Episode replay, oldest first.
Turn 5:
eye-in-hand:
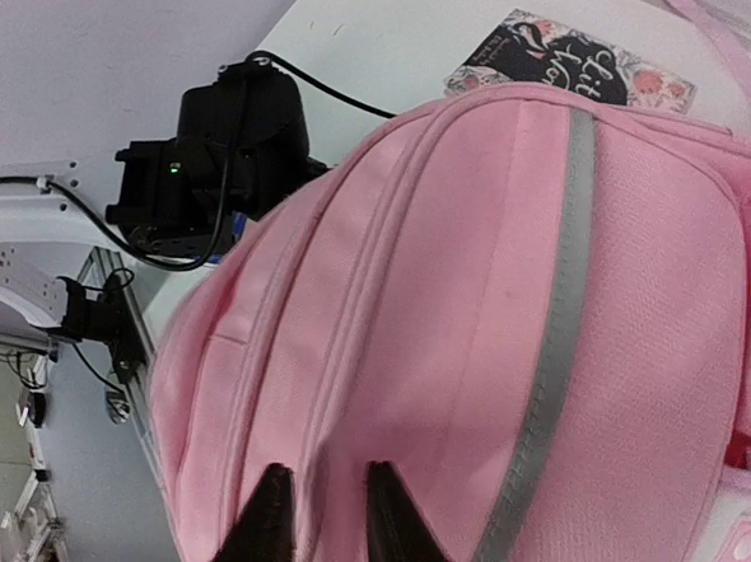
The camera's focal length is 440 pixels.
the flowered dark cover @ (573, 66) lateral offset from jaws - right: 0.21m
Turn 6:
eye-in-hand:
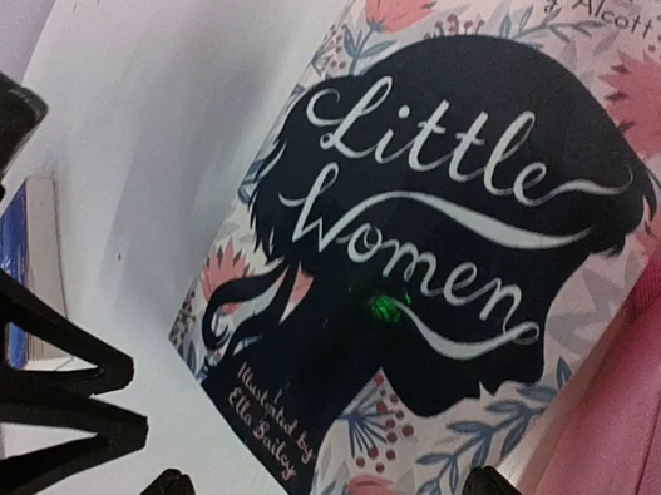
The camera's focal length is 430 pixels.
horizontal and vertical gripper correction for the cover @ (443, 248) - right: 0.03m, then up: 0.04m
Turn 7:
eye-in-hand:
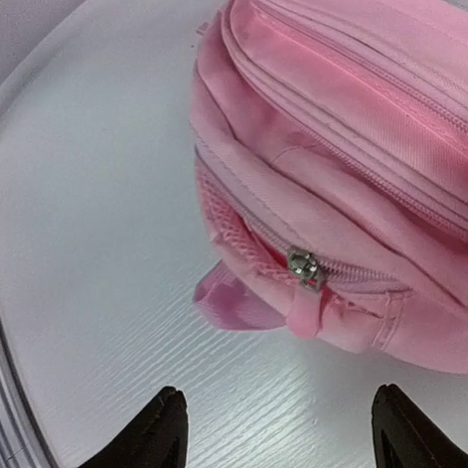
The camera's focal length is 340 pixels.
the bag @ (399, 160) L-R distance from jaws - right: 0.04m
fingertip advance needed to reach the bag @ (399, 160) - 0.05m
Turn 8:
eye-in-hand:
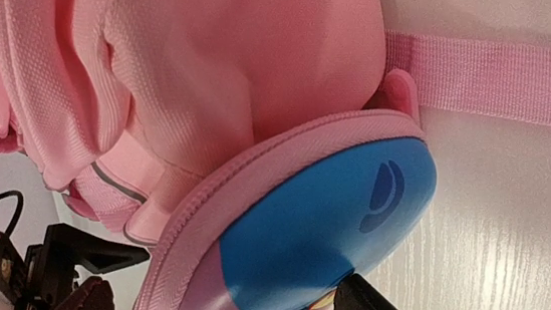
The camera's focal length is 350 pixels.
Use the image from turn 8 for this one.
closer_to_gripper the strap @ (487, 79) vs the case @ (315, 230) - the case
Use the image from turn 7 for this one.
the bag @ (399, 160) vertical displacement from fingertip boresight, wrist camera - up: 0.06m
